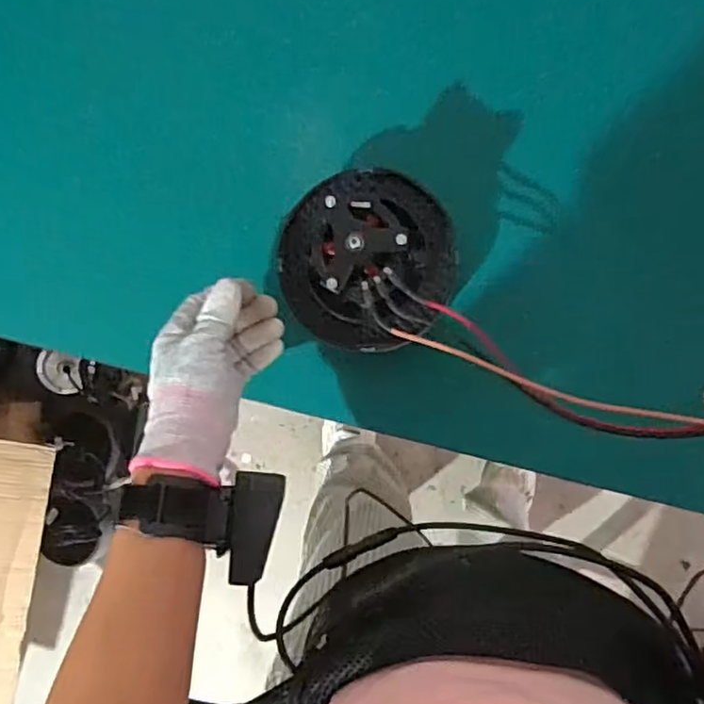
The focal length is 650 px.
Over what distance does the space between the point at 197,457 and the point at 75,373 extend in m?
0.956

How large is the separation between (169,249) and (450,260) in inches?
18.89

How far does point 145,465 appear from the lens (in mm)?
371

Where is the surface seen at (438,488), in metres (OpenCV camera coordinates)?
(0.169, 0.273, 1.241)

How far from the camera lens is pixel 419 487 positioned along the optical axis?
4.089 feet

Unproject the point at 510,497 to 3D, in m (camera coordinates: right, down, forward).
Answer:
(0.283, 0.265, 1.138)

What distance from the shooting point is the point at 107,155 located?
0.780m

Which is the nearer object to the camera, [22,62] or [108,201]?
[22,62]

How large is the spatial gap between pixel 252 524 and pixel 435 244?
232 mm

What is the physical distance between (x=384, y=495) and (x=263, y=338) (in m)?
0.673

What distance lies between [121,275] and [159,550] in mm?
562

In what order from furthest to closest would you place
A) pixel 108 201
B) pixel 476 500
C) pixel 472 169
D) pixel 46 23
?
pixel 476 500, pixel 108 201, pixel 46 23, pixel 472 169

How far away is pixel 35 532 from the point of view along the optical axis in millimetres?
1063

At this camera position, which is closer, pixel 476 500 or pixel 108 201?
pixel 108 201

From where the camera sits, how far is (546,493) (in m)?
1.191

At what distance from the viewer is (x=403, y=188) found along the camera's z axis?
473 mm

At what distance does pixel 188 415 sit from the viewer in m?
0.387

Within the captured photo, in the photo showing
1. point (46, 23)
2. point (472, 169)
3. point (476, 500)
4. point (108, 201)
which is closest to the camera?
point (472, 169)

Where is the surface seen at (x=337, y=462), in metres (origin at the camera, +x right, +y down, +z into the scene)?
(-0.025, 0.198, 1.112)

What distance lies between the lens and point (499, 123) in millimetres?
509

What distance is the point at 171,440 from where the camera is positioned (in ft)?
1.248

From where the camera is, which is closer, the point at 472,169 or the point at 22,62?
the point at 472,169

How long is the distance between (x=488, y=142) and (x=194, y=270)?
466 mm
